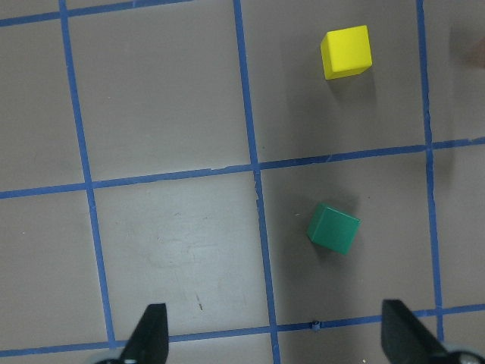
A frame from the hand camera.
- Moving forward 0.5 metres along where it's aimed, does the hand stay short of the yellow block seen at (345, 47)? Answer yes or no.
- no
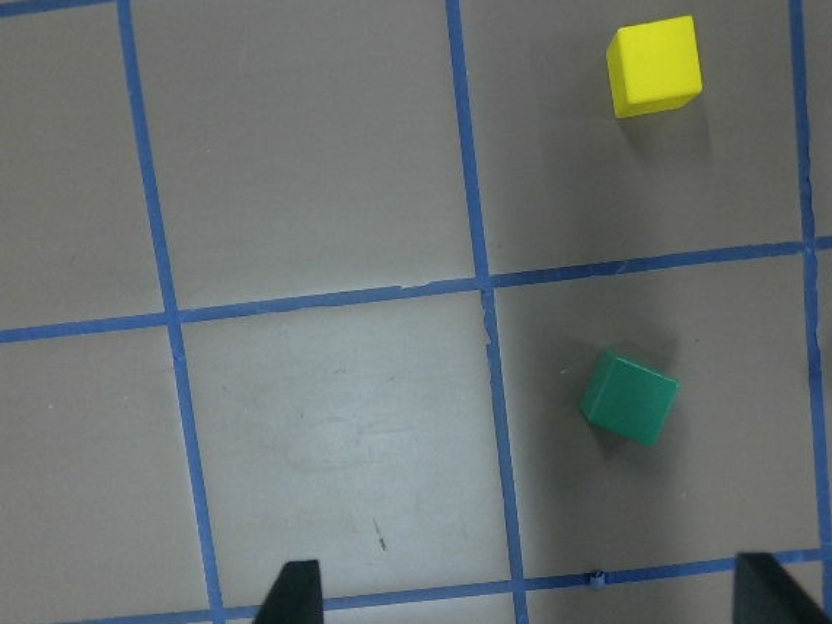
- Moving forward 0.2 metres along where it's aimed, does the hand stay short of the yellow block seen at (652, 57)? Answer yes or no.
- yes
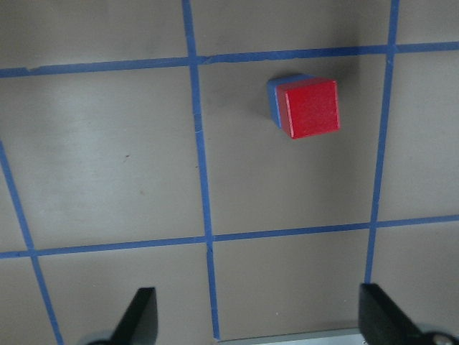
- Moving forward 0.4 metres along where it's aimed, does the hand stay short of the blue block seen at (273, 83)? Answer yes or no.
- no
